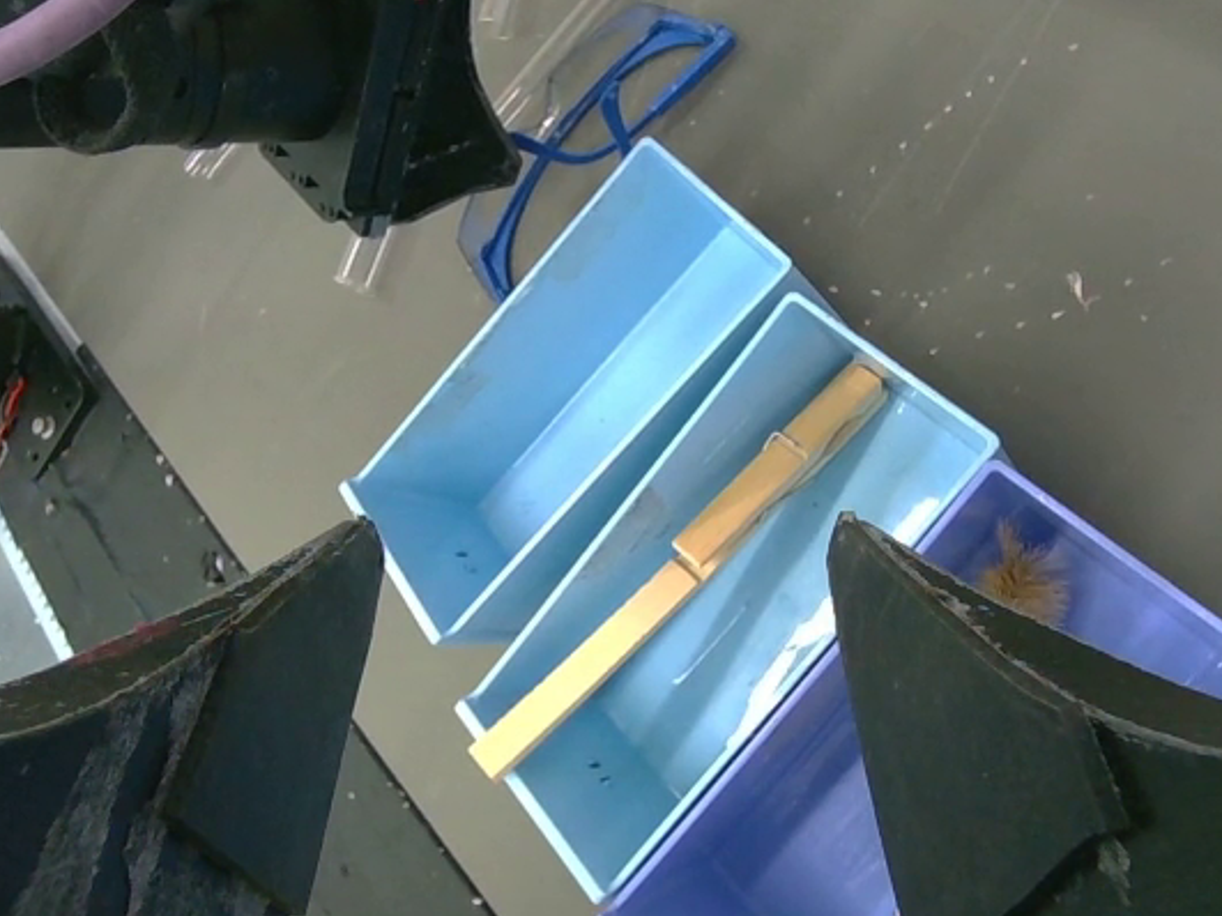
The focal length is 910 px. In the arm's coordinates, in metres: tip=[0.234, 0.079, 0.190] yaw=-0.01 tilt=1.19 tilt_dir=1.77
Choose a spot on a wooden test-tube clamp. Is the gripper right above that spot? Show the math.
Wooden test-tube clamp: pixel (838, 413)
Where the gripper would land: (856, 608)
Gap right in the picture ≈ 0.004 m
Gap up in the picture ≈ 0.061 m
Picture right, in the arm's axes = (cos(yaw), sin(yaw)) = (cos(-0.01), sin(-0.01)) = (1.000, -0.010)
Picture up, in the arm's axes = (-sin(yaw), cos(yaw)) = (0.010, 1.000)
Move = gap right × picture right + gap up × picture up = 0.004 × (1.000, -0.010) + 0.061 × (0.010, 1.000) = (0.005, 0.061) m
Target = tip + move = (0.234, 0.079) + (0.005, 0.061) = (0.239, 0.140) m
Length of the move = √(0.005² + 0.061²) = 0.061 m
Lined up (within 0.02 m)? 0.061 ≥ 0.02, so no
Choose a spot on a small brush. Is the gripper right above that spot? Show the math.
Small brush: pixel (1027, 581)
Where the gripper would land: (856, 608)
Gap right in the picture ≈ 0.055 m
Gap up in the picture ≈ 0.005 m
Picture right, in the arm's axes = (cos(yaw), sin(yaw)) = (cos(-0.01), sin(-0.01)) = (1.000, -0.010)
Picture up, in the arm's axes = (-sin(yaw), cos(yaw)) = (0.010, 1.000)
Move = gap right × picture right + gap up × picture up = 0.055 × (1.000, -0.010) + 0.005 × (0.010, 1.000) = (0.055, 0.004) m
Target = tip + move = (0.234, 0.079) + (0.055, 0.004) = (0.289, 0.083) m
Length of the move = √(0.055² + 0.004²) = 0.055 m
Lined up (within 0.02 m)? 0.055 ≥ 0.02, so no
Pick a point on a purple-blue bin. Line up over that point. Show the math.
Purple-blue bin: pixel (772, 875)
Where the gripper would land: (856, 608)
Gap right in the picture ≈ -0.034 m
Gap up in the picture ≈ -0.086 m
Picture right, in the arm's axes = (cos(yaw), sin(yaw)) = (cos(-0.01), sin(-0.01)) = (1.000, -0.010)
Picture up, in the arm's axes = (-sin(yaw), cos(yaw)) = (0.010, 1.000)
Move = gap right × picture right + gap up × picture up = -0.034 × (1.000, -0.010) + (-0.086) × (0.010, 1.000) = (-0.035, -0.086) m
Target = tip + move = (0.234, 0.079) + (-0.035, -0.086) = (0.199, -0.007) m
Length of the move = √((-0.035)² + (-0.086)²) = 0.093 m
Already lined up (within 0.02 m)? 0.093 ≥ 0.02, so no
